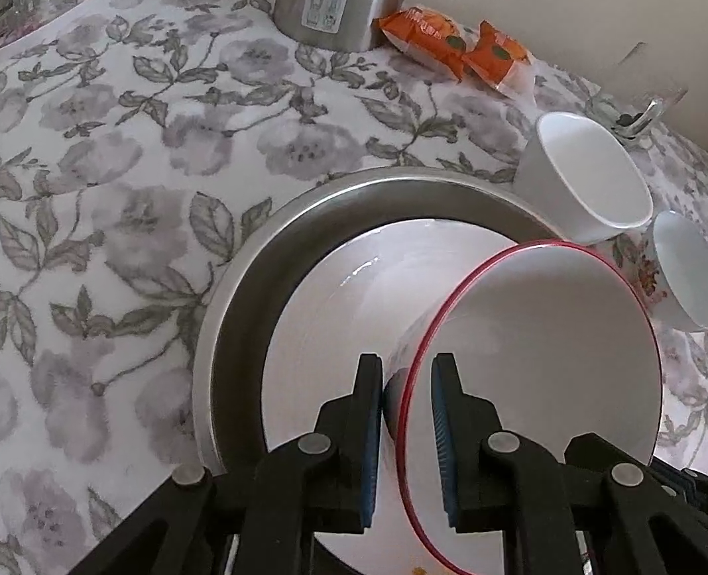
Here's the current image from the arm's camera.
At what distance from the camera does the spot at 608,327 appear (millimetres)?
Somewhere near 132 millimetres.
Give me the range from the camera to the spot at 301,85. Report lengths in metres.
Looks like 0.306 metres.
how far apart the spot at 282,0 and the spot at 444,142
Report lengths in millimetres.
Straight line: 209 millimetres.
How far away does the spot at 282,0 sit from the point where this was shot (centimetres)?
Around 30.8 centimetres.
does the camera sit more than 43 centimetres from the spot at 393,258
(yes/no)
no
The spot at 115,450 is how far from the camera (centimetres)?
17.6 centimetres or so.
